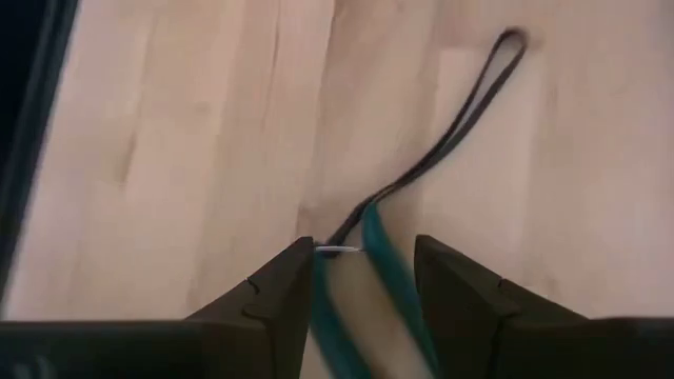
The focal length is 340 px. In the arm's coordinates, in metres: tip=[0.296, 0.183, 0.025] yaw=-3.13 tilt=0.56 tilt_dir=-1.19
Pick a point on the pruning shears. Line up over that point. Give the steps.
Pruning shears: pixel (392, 270)
Going straight down, the gripper lands at: (376, 247)
Error right in the image ~ 0.006 m
Error up in the image ~ -0.008 m
Image right, in the arm's axes = (cos(yaw), sin(yaw)) = (cos(-3.13), sin(-3.13)) = (-1.000, -0.012)
Image up, in the arm's axes = (-sin(yaw), cos(yaw)) = (0.012, -1.000)
Move = error right * image right + error up * image up = 0.006 * (-1.000, -0.012) + (-0.008) * (0.012, -1.000) = (-0.006, 0.008) m
Target = tip + move = (0.296, 0.183) + (-0.006, 0.008) = (0.290, 0.191) m
Length of the move = sqrt((-0.006)**2 + 0.008**2) = 0.010 m
Lined up already (within 0.02 m)? 0.010 < 0.02, so yes
